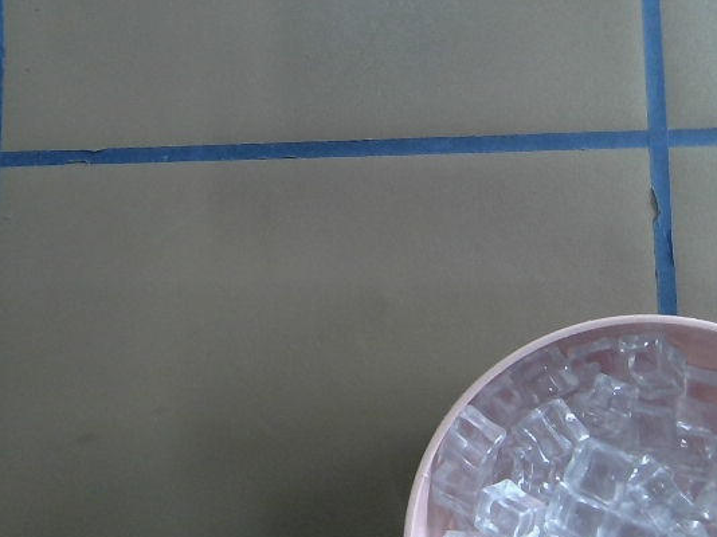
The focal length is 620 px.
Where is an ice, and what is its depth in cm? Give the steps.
Location: (598, 473)
Opposite edges: (572, 458), (626, 483)
Apparent span = √((626 − 572)² + (483 − 458)²) = 60 px
Physical span ≈ 2.6 cm
Distance from the camera = focal length × physical span ÷ apparent span = 620 × 2.6 ÷ 60 = 26.9 cm
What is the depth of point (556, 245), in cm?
35.4
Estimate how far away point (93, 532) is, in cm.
36.8
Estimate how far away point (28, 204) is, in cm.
39.3
